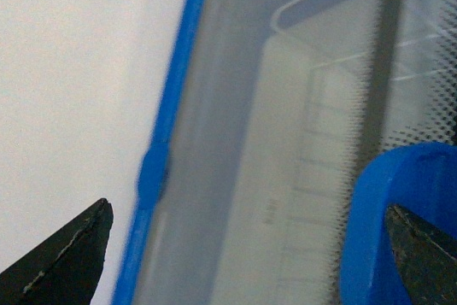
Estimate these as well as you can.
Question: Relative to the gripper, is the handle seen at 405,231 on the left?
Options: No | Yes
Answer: No

